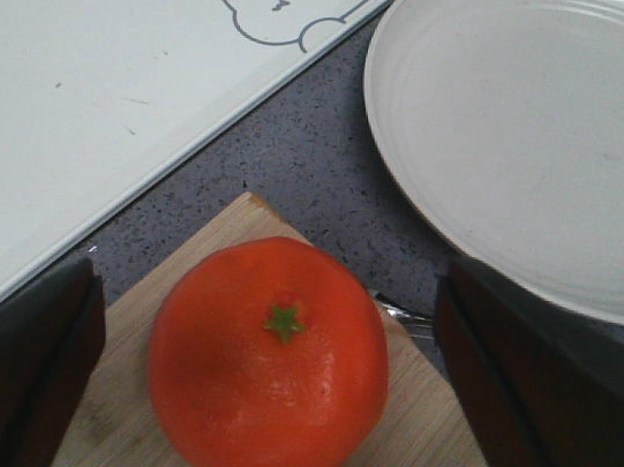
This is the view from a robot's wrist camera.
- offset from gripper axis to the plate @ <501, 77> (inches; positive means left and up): (-4.6, 0.6)
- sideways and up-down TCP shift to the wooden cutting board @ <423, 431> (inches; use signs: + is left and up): (-2.0, -2.9)
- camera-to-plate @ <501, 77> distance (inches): 11.0
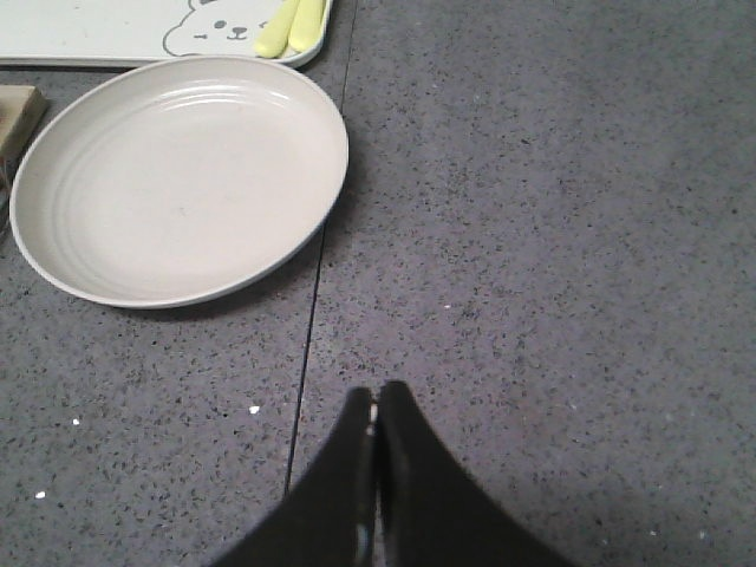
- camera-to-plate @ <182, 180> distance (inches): 14.4
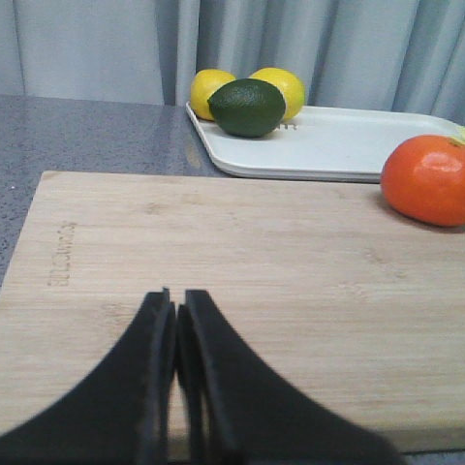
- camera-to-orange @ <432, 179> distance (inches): 12.6
